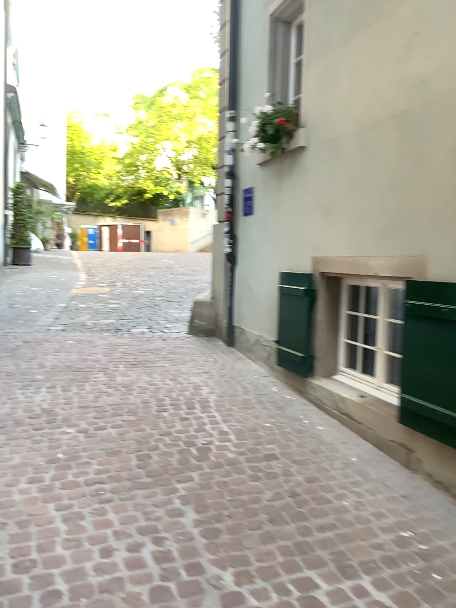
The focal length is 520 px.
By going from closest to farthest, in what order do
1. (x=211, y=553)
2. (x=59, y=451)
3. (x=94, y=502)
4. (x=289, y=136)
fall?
1. (x=211, y=553)
2. (x=94, y=502)
3. (x=59, y=451)
4. (x=289, y=136)

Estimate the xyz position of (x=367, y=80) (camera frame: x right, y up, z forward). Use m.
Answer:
(0.93, 1.49, 3.44)

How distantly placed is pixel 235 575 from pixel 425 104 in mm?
2579

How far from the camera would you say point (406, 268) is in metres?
3.13

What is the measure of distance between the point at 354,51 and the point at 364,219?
118cm

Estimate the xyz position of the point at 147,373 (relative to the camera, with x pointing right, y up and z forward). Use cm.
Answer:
(-73, -63, 474)

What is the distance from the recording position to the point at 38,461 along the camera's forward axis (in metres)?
2.97

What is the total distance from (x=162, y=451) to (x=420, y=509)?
146cm

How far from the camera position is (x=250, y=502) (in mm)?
2586

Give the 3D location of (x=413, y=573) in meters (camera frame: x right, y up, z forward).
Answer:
(0.74, -1.07, 2.09)

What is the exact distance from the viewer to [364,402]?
357 cm

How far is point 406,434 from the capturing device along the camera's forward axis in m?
3.11

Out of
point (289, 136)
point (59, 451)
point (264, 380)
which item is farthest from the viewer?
point (264, 380)

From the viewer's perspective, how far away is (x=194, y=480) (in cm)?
279

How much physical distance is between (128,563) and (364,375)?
8.00ft

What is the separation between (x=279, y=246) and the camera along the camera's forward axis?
191 inches

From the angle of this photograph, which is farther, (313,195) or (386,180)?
(313,195)

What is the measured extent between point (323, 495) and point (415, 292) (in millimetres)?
1193

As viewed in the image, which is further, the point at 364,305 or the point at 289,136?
the point at 289,136

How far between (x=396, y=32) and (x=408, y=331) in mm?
1826

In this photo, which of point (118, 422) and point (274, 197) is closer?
point (118, 422)

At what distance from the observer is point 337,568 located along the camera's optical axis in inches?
83.0

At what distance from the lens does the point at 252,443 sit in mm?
3282
